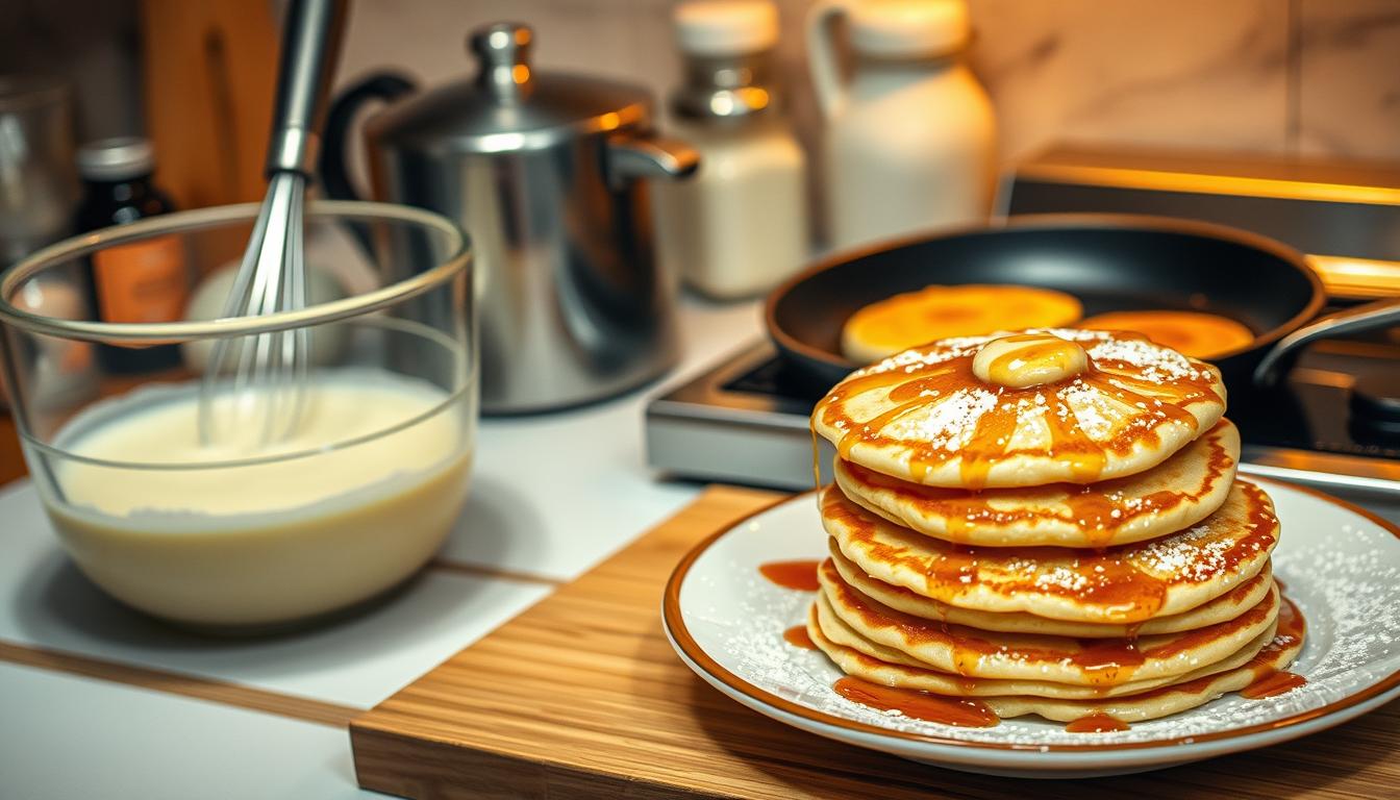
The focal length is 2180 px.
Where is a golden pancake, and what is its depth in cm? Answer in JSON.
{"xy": [1114, 707], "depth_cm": 66.1}
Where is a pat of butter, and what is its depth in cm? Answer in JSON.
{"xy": [1029, 360], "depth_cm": 68.3}
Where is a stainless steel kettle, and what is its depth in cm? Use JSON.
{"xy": [533, 214], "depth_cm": 95.1}
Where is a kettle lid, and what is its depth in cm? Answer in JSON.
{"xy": [508, 104], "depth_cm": 94.8}
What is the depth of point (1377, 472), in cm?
78.6
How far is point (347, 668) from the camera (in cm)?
79.2
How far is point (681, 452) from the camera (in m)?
0.892
